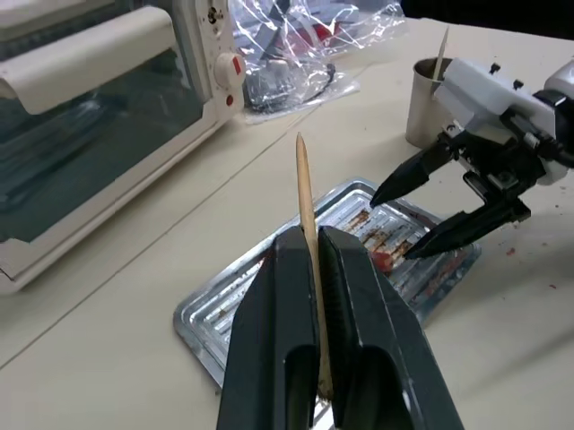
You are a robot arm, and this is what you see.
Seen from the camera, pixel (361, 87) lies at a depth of 49.8 cm.
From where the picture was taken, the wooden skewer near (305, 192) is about 11.8 cm away.
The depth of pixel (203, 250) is 31.0 cm.
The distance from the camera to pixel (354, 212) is 32.2 cm.
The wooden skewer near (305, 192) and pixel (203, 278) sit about 19.3 cm from each other.
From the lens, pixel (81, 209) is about 29.5 cm away.
